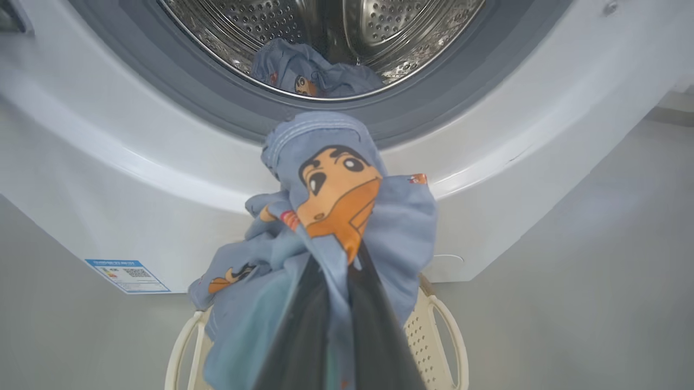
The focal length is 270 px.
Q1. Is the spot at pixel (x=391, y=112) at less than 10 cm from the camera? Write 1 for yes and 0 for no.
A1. 0

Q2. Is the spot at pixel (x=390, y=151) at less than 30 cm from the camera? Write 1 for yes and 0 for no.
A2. 1

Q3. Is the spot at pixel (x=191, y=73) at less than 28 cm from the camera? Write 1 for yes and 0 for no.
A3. 1

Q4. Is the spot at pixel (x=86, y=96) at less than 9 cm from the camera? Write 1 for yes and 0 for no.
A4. 0

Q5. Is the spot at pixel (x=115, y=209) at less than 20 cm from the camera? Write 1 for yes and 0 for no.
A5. 0

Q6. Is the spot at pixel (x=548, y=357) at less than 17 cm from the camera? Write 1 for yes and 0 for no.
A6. 0

